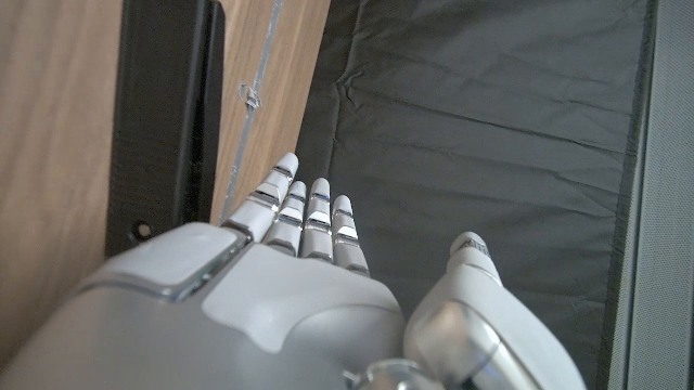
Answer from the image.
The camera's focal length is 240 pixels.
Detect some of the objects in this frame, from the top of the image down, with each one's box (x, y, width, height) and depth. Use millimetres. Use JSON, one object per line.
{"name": "dark gray fabric sheet", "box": [297, 0, 348, 388], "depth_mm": 611}
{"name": "wooden panel", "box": [232, 0, 98, 207], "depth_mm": 390}
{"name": "black metal bracket", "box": [106, 0, 120, 256], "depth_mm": 138}

